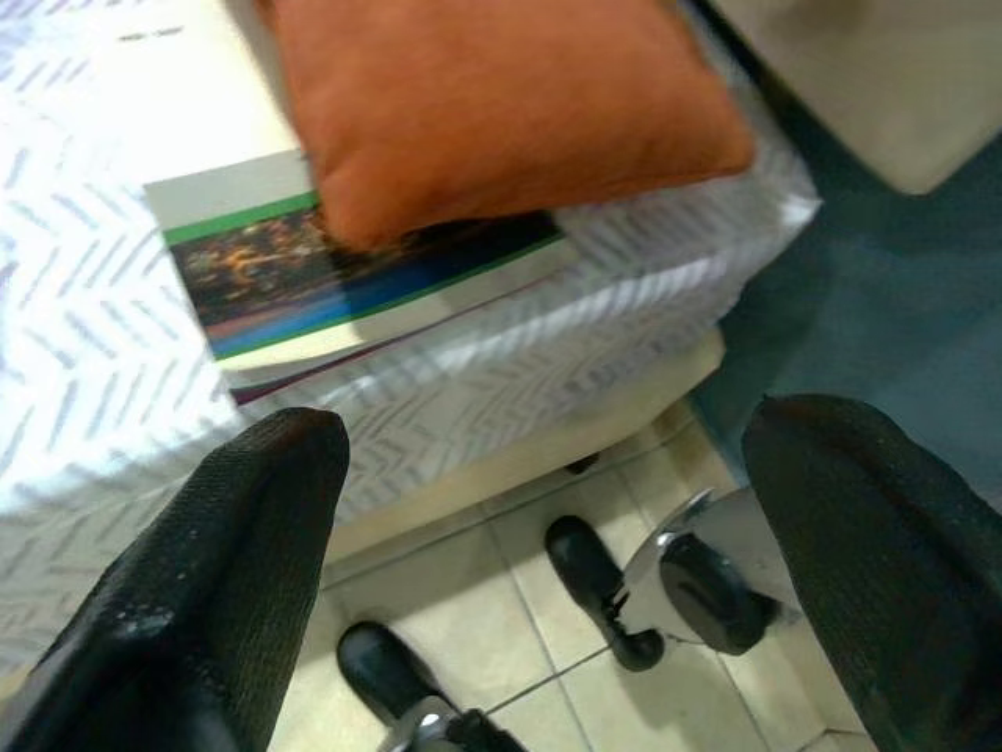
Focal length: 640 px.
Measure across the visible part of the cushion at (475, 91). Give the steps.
Actual span ≈ 19.5 cm
Opposite edges: (297, 128), (695, 47)
Span in pixels = √((695 − 297)² + (128 − 47)²) = 406 px
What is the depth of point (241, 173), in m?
0.349
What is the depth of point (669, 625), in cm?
51.5
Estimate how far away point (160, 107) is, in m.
0.360
